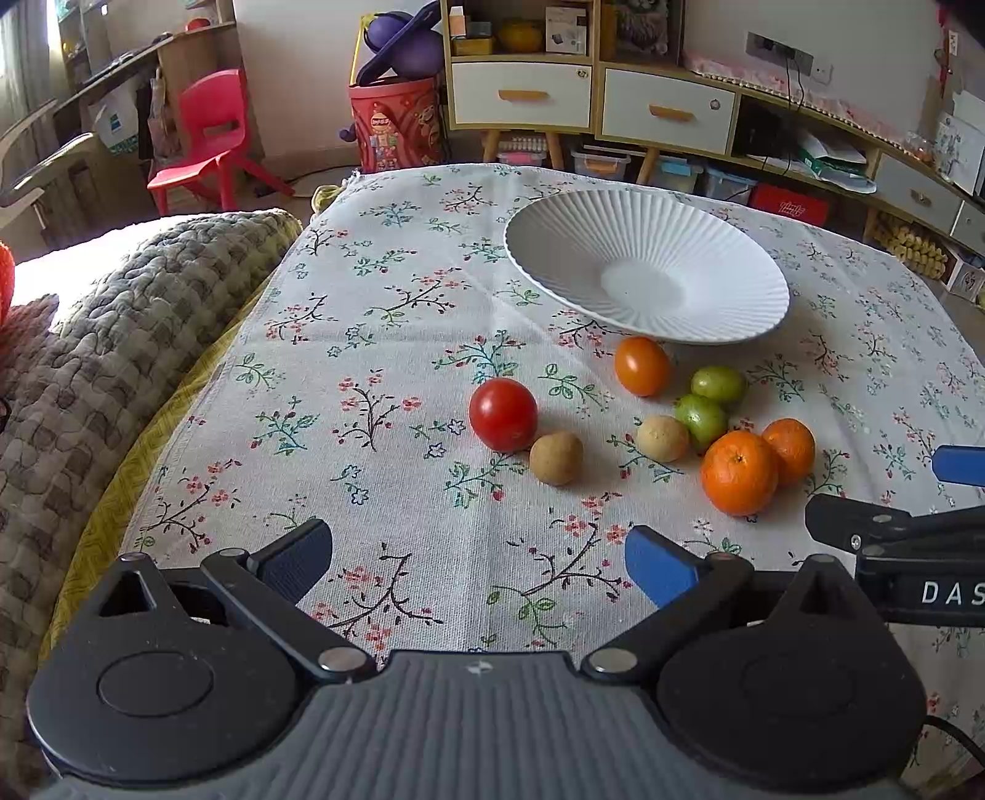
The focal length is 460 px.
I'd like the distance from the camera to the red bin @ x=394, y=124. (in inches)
40.9 inches.
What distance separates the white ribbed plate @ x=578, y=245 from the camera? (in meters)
0.330 meters.
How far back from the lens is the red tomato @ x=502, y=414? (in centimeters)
21.4 centimeters.
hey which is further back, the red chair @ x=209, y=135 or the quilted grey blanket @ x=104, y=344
The red chair.
